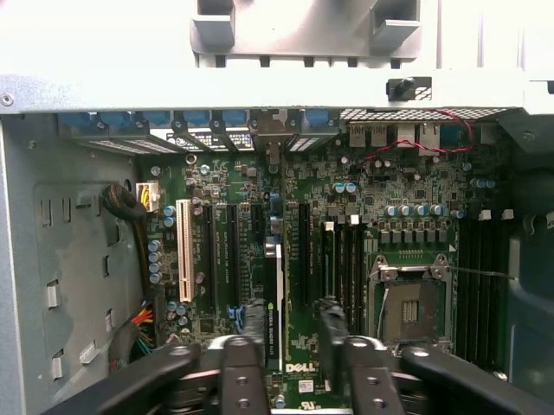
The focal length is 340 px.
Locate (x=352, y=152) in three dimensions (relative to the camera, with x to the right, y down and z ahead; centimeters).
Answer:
(6.6, -5.1, 29.3)

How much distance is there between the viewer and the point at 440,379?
0.286 ft

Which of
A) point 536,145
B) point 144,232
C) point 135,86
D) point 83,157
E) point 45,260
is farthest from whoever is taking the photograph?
point 144,232

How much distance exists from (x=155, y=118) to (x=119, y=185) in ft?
0.288

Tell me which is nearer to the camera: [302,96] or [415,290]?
[302,96]

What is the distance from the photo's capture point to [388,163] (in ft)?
0.932

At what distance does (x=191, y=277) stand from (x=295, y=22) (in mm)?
241

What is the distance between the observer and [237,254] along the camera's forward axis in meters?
0.296

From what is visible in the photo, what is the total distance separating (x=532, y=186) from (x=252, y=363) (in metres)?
0.291

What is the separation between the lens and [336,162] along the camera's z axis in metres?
0.295

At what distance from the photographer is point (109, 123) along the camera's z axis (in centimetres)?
17.4

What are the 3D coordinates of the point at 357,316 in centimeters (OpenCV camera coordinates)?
(7.2, 9.3, 30.3)

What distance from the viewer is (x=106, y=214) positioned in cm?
23.9

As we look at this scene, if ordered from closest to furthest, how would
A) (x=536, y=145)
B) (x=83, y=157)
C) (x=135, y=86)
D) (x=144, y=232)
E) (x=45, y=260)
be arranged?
(x=135, y=86), (x=45, y=260), (x=83, y=157), (x=536, y=145), (x=144, y=232)

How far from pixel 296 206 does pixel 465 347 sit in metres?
0.203

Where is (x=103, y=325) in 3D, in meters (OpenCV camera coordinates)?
(-0.118, 0.078, 0.230)

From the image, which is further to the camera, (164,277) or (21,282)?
(164,277)

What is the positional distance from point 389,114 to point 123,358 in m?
0.248

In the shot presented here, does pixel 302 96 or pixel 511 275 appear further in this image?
pixel 511 275

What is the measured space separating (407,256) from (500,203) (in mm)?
95

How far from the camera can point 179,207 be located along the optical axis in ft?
0.923

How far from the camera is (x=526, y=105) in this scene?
15.9 cm

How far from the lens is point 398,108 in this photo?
147 mm
